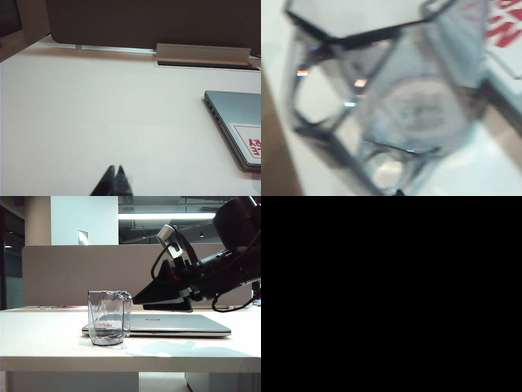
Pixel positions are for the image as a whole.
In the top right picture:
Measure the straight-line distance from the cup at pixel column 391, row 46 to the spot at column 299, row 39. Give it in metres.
About 0.034 m
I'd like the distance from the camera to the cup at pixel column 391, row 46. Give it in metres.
About 0.110 m
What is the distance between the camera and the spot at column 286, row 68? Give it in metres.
About 0.263 m
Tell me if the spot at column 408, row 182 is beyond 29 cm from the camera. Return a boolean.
False
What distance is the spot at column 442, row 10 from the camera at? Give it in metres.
About 0.111 m
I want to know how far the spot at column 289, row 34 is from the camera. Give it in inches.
About 11.3 in
